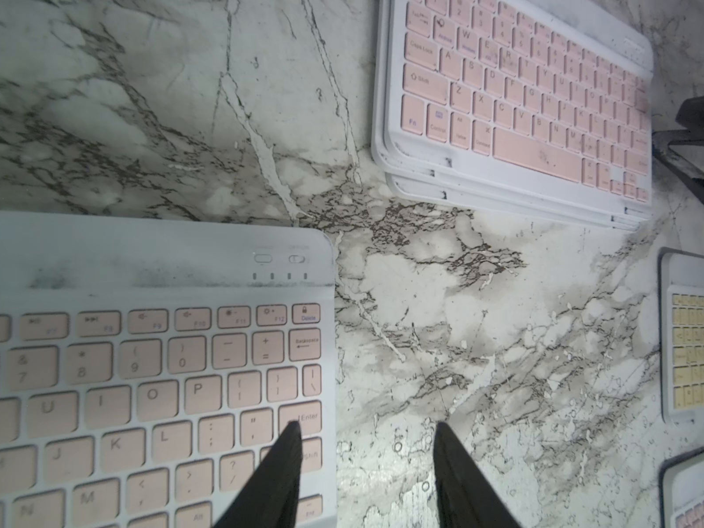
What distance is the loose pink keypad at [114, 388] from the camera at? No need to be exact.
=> Approximately 120 millimeters.
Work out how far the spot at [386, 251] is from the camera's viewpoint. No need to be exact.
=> The depth is 169 millimeters.
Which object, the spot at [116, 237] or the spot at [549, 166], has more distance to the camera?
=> That would be the spot at [549, 166].
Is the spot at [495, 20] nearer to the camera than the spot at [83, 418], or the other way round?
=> Pretty sure it's the spot at [83, 418].
